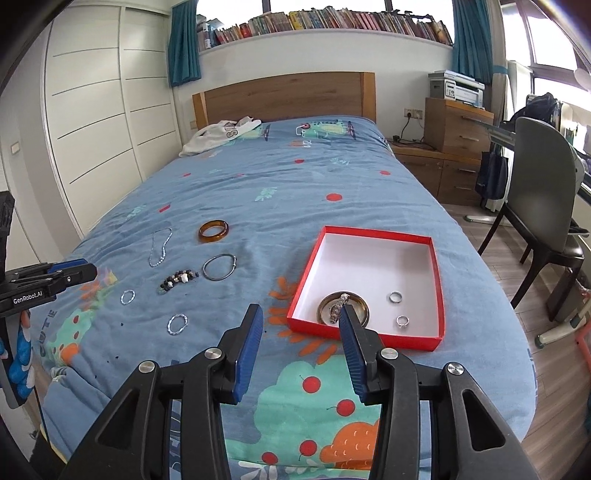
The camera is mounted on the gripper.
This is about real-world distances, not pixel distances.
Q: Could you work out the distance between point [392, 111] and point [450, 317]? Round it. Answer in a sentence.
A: A string stretched from point [392, 111] to point [450, 317] would measure 1.9m.
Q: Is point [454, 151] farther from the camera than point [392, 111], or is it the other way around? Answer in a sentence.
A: In terms of distance to the camera, between point [454, 151] and point [392, 111] the larger belongs to point [392, 111].
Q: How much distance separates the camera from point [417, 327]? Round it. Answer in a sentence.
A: The estimated depth of point [417, 327] from the camera is 0.3m.
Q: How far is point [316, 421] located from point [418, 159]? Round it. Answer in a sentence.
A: From point [316, 421] to point [418, 159] it is 1.7m.
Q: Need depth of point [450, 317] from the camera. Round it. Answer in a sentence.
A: The estimated depth of point [450, 317] from the camera is 0.3m.
